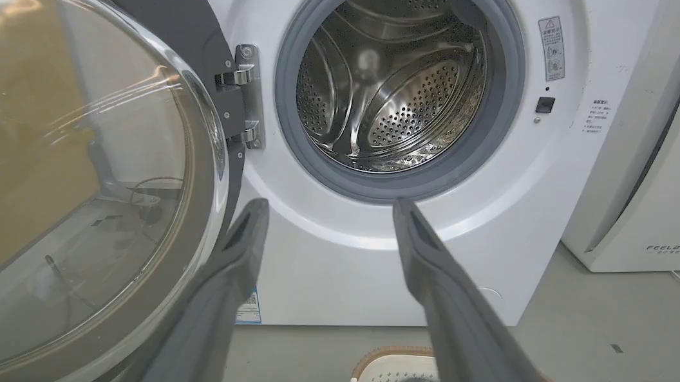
relative depth point (x=659, y=250) wrt point (x=488, y=17):
15 inches
d_depth(point (x=317, y=103), point (x=258, y=147)):
13 inches
point (x=671, y=316) vs point (x=373, y=367) farther:
point (x=671, y=316)
camera depth of point (x=630, y=91):
27 inches
distance point (x=488, y=17) to point (x=630, y=91):
22 inches
point (x=317, y=103) distance from point (x=671, y=316):
39 inches
direct distance point (x=659, y=250)–point (x=373, y=367):
33 inches
